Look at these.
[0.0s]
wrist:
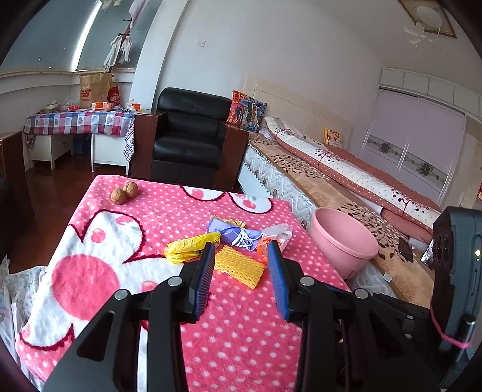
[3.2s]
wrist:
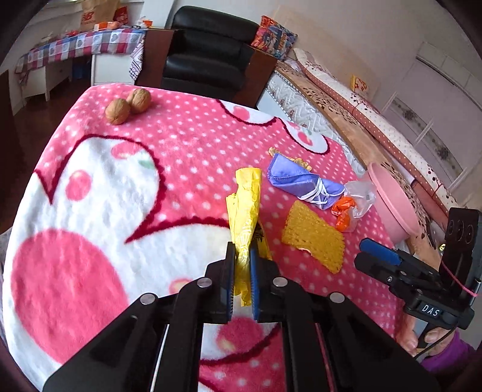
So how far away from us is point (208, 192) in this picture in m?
0.17 meters
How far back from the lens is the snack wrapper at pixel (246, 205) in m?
0.12 meters
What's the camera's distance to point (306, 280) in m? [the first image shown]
0.08 meters
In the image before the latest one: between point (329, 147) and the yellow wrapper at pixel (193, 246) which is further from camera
point (329, 147)
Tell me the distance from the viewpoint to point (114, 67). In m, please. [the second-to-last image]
1.24 meters
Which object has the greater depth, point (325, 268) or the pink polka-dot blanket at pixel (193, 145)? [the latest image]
the pink polka-dot blanket at pixel (193, 145)
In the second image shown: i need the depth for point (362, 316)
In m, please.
0.05 meters
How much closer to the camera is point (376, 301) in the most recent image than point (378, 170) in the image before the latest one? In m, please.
1.38 meters
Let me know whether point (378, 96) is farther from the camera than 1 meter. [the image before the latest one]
yes
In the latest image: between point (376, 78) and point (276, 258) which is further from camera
point (376, 78)
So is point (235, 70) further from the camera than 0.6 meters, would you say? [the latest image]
yes
